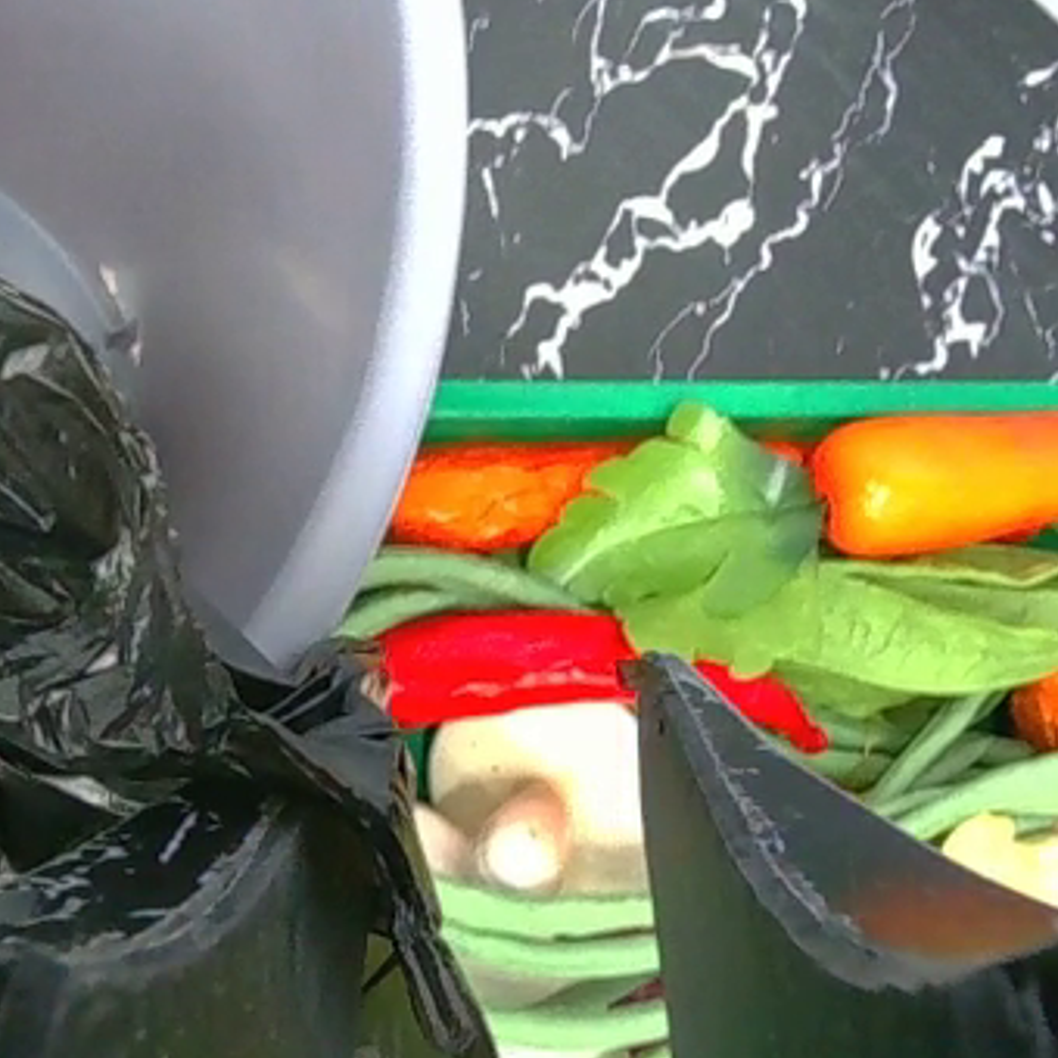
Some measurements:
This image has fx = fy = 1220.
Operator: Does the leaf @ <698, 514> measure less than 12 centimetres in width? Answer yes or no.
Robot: yes
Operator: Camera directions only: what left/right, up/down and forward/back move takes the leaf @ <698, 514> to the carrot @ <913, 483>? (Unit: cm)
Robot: 6.8 to the right, 1.0 up, 0.2 forward
